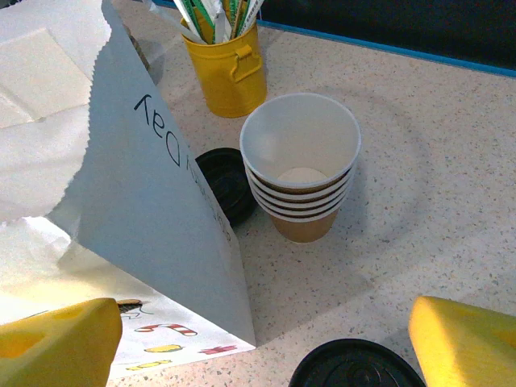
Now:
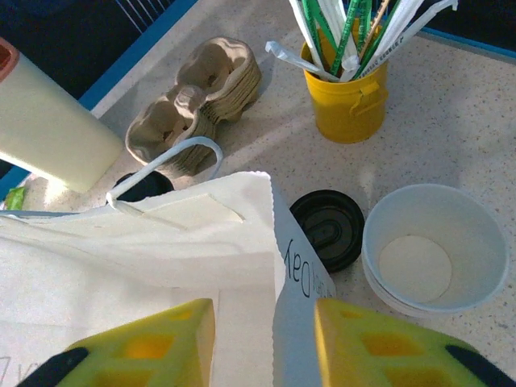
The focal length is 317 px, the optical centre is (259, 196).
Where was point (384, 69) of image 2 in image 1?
[254, 35]
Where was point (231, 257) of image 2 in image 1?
hidden
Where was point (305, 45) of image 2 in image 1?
[182, 20]
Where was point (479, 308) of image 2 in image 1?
[365, 231]
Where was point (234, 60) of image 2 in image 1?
hidden
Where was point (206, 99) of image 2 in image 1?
hidden
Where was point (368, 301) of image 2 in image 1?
[270, 248]
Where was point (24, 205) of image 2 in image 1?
out of view
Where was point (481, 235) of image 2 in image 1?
[341, 131]
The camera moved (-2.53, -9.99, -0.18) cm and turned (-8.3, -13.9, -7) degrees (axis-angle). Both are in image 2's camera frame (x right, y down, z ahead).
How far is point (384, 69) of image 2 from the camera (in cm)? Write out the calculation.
Match in image 1: (254, 35)
Lens distortion: small
Without the rotation = (254, 35) rotated by (8.3, 13.9, 7) degrees = (361, -29)
Disparity in y = -29 - 69 = -98 px
Pixels from centre = -29 - 196 = -225 px
Depth = (focal length · move down - pixels from centre · move ahead) / disparity = (317 · (-9.99) - (-225) · (-0.18)) / (-98) = (-3166.83 - 40.5) / (-98) = -3207.33 / (-98) = 32.7 cm
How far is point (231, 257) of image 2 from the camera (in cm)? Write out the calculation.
Match in image 1: hidden, so can't triangulate
Depth by eye ≈ 25.6 cm
